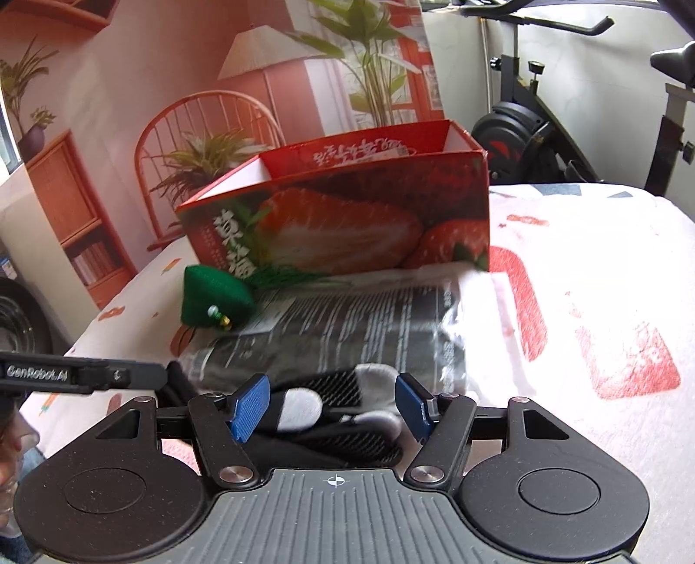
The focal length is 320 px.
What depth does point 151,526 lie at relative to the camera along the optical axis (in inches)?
1.50

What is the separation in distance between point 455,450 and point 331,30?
0.953 meters

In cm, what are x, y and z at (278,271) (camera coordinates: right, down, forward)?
(-5.5, -3.2, 32.9)

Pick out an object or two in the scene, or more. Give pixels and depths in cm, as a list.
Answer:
- black-and-grey dotted sock (330, 399): 18.9 cm
- shiny plastic-wrapped black packet (348, 330): 23.2 cm
- red strawberry cardboard box (339, 217): 27.6 cm

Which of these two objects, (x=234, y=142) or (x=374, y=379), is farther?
(x=234, y=142)

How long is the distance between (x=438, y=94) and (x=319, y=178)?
82.7 centimetres

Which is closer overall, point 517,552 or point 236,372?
point 517,552

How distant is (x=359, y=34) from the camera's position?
65.7 centimetres

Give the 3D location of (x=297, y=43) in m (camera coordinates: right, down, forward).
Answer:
(-0.092, -0.679, 0.641)

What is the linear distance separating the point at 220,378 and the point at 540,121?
107.9 cm

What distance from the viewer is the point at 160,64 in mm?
573

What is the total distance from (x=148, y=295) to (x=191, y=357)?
27.8 centimetres

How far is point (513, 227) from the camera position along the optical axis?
36.0 cm

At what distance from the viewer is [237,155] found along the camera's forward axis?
30.62 inches

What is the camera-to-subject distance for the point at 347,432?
0.572ft

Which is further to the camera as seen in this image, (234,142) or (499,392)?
(234,142)

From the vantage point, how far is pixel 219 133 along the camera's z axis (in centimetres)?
73.1

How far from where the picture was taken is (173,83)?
613 mm
